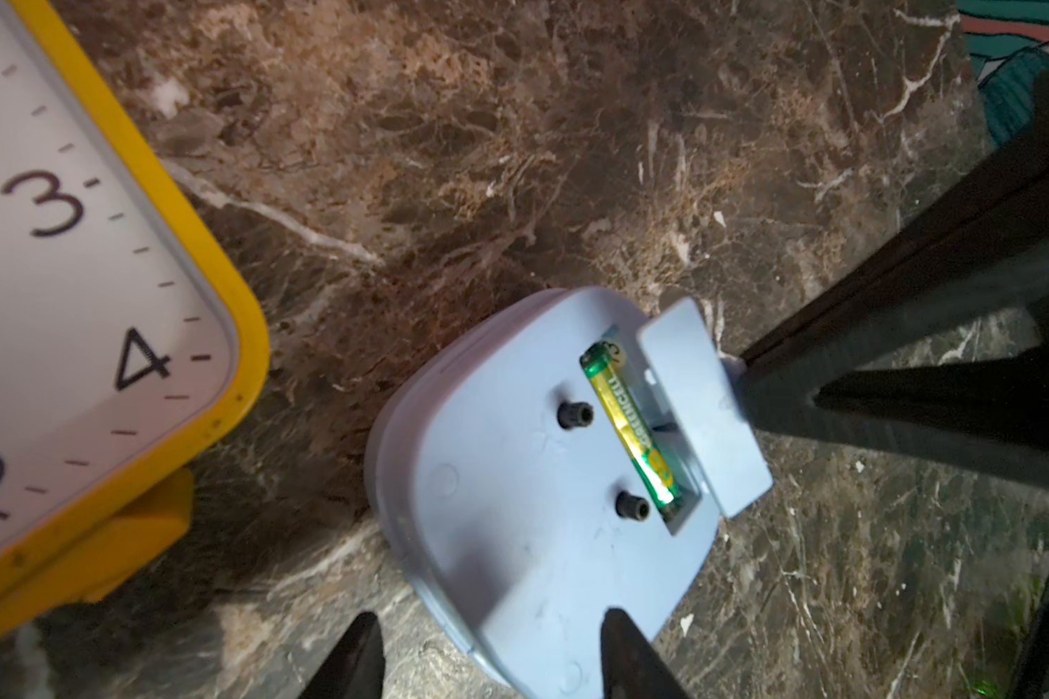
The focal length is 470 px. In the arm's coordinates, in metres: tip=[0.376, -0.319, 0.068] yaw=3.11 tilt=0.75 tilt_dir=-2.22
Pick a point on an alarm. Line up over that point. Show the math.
Alarm: at (526, 542)
Where the gripper would land: (466, 617)
Offset right in the image ≈ 0.016 m
Offset up in the image ≈ 0.014 m
Image right, in the arm's axes = (cos(yaw), sin(yaw)) = (cos(3.11), sin(3.11)) = (-1.000, 0.032)
Image up, in the arm's axes = (-sin(yaw), cos(yaw)) = (-0.032, -1.000)
Move = offset right · image right + offset up · image up = 0.016 · (-1.000, 0.032) + 0.014 · (-0.032, -1.000) = (-0.016, -0.013) m
Goal = tip + move = (0.376, -0.319) + (-0.016, -0.013) = (0.360, -0.332) m
Length of the move = √((-0.016)² + (-0.013)²) = 0.021 m
Lined up before the move (within 0.02 m)? 0.021 ≥ 0.02, so no
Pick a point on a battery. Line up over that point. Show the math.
Battery: at (629, 419)
Where the gripper would land: (466, 617)
Offset right in the image ≈ 0.047 m
Offset up in the image ≈ 0.041 m
Image right, in the arm's axes = (cos(yaw), sin(yaw)) = (cos(3.11), sin(3.11)) = (-1.000, 0.032)
Image up, in the arm's axes = (-sin(yaw), cos(yaw)) = (-0.032, -1.000)
Move = offset right · image right + offset up · image up = 0.047 · (-1.000, 0.032) + 0.041 · (-0.032, -1.000) = (-0.048, -0.039) m
Goal = tip + move = (0.376, -0.319) + (-0.048, -0.039) = (0.328, -0.358) m
Length of the move = √((-0.048)² + (-0.039)²) = 0.062 m
Lined up before the move (within 0.02 m)? 0.062 ≥ 0.02, so no
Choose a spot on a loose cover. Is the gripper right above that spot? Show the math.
Loose cover: at (701, 403)
Where the gripper would land: (466, 617)
Offset right in the image ≈ 0.057 m
Offset up in the image ≈ 0.045 m
Image right, in the arm's axes = (cos(yaw), sin(yaw)) = (cos(3.11), sin(3.11)) = (-1.000, 0.032)
Image up, in the arm's axes = (-sin(yaw), cos(yaw)) = (-0.032, -1.000)
Move = offset right · image right + offset up · image up = 0.057 · (-1.000, 0.032) + 0.045 · (-0.032, -1.000) = (-0.058, -0.043) m
Goal = tip + move = (0.376, -0.319) + (-0.058, -0.043) = (0.318, -0.362) m
Length of the move = √((-0.058)² + (-0.043)²) = 0.072 m
Lined up (within 0.02 m)? 0.072 ≥ 0.02, so no
